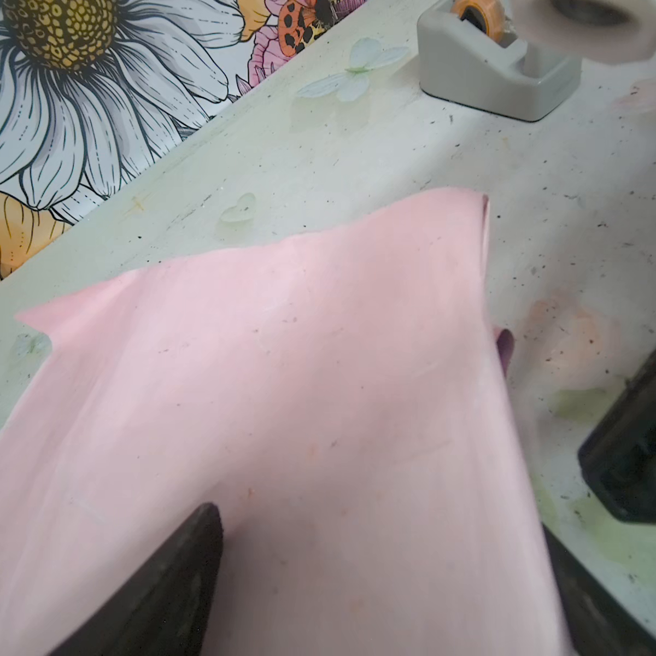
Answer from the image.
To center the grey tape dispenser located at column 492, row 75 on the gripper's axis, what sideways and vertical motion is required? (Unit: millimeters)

right 93 millimeters / up 113 millimeters

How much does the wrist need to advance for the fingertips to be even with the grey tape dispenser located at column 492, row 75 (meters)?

0.235 meters

